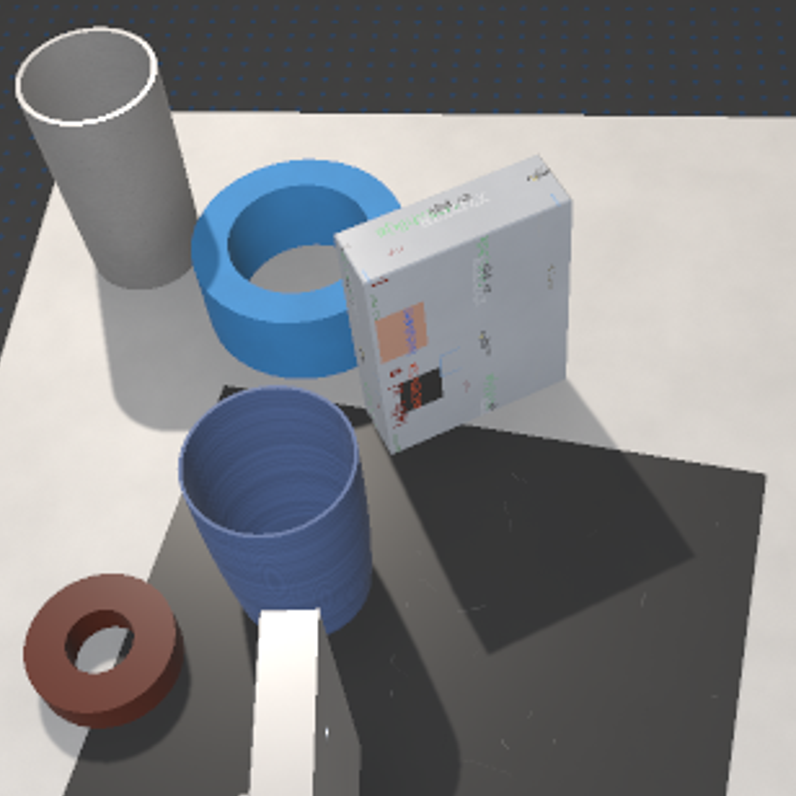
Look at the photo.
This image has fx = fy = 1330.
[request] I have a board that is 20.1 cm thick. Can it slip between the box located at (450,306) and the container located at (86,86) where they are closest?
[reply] no
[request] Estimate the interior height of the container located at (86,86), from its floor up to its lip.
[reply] 11.9 cm
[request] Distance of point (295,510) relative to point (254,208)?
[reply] 17.8 cm
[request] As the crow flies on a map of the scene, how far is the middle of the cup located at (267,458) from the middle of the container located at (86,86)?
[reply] 24.2 cm
